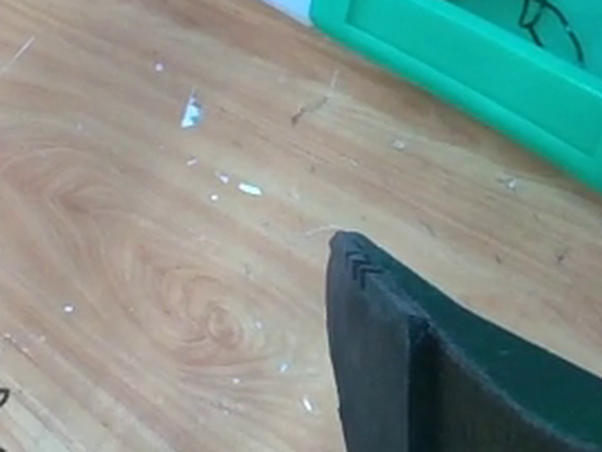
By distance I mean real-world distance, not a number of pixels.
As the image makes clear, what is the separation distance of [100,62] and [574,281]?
20.0 centimetres

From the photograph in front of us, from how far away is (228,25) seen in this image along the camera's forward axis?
1.222 ft

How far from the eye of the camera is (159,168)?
35.5 cm

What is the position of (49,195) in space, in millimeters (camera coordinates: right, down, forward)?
(-99, -12, 363)

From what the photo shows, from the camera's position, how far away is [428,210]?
32.2 cm

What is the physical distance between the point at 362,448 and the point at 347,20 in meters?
0.210

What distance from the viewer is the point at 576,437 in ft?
0.247

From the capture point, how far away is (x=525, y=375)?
3.73 inches

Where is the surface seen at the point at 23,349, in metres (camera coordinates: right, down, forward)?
(-0.102, 0.045, 0.341)

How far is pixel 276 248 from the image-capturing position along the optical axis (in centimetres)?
33.1

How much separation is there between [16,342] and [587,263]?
0.196 m

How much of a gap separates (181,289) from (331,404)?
6.6cm

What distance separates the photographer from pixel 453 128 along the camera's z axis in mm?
331

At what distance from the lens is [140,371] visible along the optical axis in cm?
32.6

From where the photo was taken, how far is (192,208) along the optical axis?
345 millimetres

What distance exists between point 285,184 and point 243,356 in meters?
0.063

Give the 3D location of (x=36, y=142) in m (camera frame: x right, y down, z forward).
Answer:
(-0.108, -0.034, 0.376)
